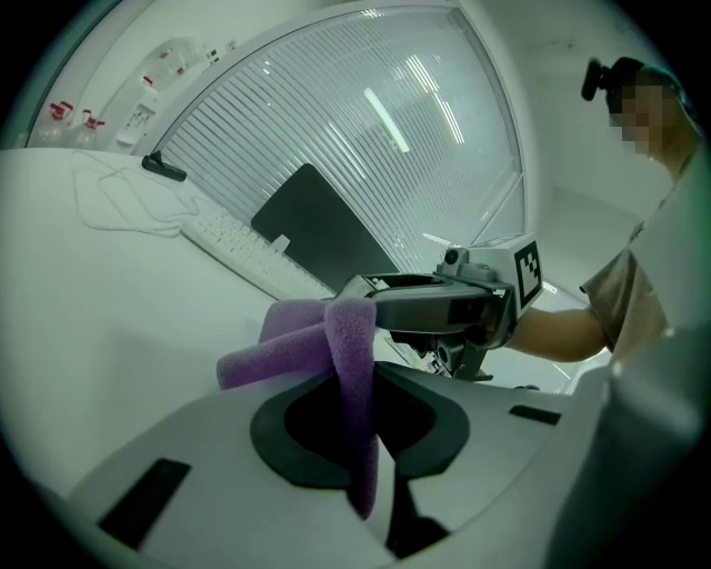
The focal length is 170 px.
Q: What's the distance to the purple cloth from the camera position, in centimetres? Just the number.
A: 9.9
